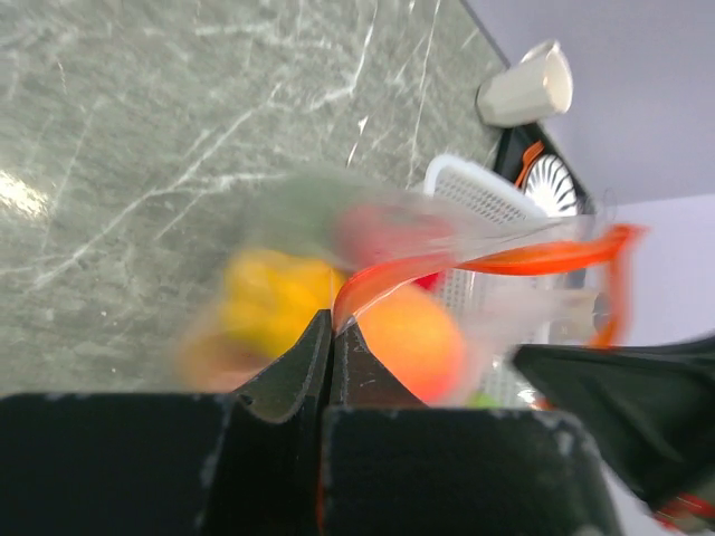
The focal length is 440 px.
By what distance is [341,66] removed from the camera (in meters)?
0.484

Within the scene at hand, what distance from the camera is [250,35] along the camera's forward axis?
41.3 centimetres

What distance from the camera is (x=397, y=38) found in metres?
0.543

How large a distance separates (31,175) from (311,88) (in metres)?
0.268

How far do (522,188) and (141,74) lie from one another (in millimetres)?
581

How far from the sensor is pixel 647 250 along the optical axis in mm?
851

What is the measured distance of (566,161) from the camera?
80.9cm

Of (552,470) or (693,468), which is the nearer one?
(552,470)

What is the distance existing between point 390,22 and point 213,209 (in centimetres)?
33.8

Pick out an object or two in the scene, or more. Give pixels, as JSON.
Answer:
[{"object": "orange-red zipper", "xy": [525, 260]}, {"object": "yellow pepper", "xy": [268, 302]}]

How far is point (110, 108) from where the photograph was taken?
33.4 cm

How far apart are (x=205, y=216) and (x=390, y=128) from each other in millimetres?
263

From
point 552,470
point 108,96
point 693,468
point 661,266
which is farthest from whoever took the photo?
point 661,266

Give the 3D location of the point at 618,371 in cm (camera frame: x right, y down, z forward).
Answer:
(12.2, 4.7, 20.1)

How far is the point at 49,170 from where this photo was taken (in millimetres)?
308

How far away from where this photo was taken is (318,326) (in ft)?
0.418

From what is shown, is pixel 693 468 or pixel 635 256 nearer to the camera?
pixel 693 468

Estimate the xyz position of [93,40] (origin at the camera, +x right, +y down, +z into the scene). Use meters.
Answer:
(-0.199, -0.174, 0.327)
